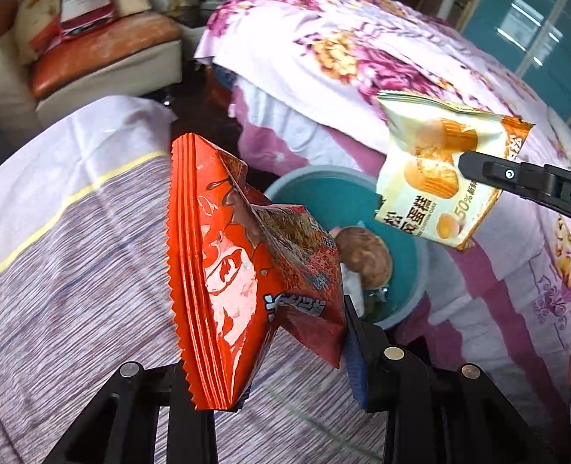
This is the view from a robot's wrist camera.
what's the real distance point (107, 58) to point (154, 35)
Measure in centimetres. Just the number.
20.0
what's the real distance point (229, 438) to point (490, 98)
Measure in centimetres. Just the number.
58.2
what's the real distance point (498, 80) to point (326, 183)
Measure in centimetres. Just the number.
84.6
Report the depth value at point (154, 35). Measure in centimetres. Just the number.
71.4
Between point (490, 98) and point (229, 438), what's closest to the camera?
point (229, 438)
